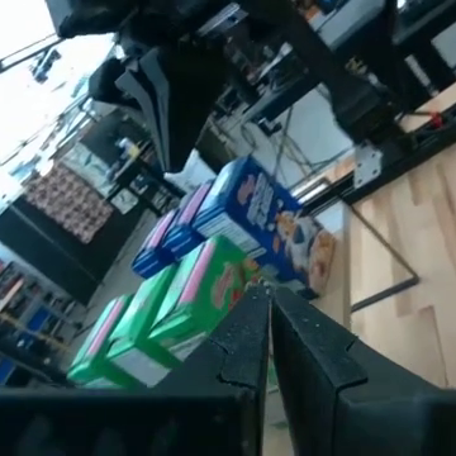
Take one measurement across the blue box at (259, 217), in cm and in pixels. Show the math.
Actual span ≈ 12.6 cm
Edge pixels: (212, 186), (329, 263)
Apparent span = √((329 − 212)² + (263 − 186)²) = 140 px
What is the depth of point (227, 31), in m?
0.252
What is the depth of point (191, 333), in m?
0.231
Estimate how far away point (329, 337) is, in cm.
7.5
